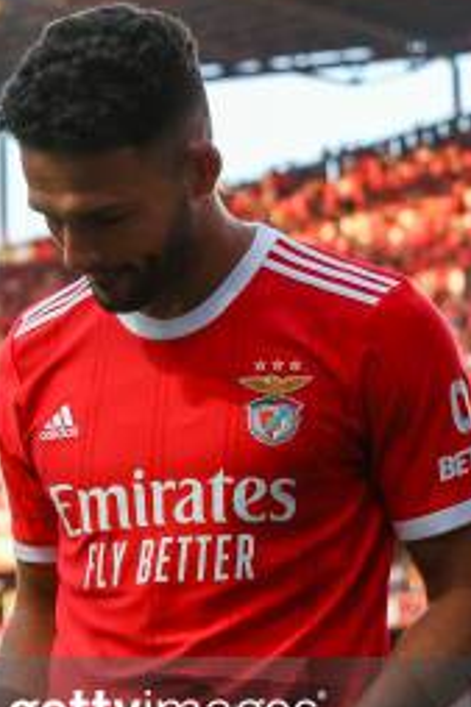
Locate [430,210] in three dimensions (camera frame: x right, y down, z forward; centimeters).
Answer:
(274, -201, 4368)

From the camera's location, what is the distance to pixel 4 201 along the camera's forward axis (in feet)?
168

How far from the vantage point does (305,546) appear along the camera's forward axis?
4.21 meters

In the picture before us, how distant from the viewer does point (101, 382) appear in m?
4.36

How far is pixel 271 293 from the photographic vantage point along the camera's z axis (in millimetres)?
4308

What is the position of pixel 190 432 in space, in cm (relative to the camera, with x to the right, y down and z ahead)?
(-6, 11, 424)

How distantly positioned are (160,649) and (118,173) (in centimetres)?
65

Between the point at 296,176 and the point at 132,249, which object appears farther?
the point at 296,176

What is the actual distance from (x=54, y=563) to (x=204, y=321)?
51cm

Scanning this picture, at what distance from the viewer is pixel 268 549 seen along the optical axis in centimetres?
419

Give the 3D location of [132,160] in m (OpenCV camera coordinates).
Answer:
(-0.14, -0.25, 4.08)

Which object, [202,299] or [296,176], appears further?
[296,176]

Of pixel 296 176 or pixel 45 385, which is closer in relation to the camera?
pixel 45 385

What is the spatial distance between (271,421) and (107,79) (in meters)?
0.52

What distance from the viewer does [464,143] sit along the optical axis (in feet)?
145

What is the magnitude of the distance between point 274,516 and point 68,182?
540mm

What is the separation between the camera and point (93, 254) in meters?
4.09

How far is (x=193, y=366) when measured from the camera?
429 cm

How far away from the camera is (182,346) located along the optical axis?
431 centimetres

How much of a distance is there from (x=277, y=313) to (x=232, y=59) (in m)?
43.7

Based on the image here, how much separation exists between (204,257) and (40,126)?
13.0 inches
